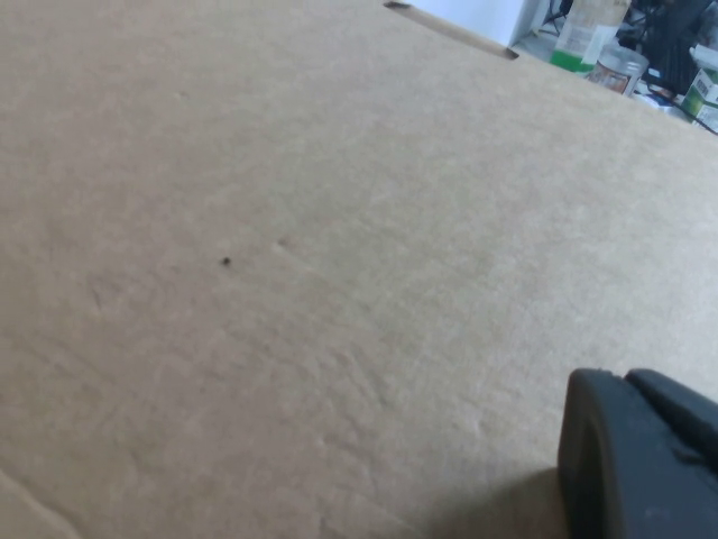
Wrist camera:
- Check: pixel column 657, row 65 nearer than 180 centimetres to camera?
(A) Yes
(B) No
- (B)
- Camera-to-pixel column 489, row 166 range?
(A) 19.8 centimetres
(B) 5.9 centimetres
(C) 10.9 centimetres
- (A)
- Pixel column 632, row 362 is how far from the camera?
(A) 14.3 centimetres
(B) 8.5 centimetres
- (A)
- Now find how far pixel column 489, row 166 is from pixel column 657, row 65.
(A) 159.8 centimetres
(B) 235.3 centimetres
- (B)
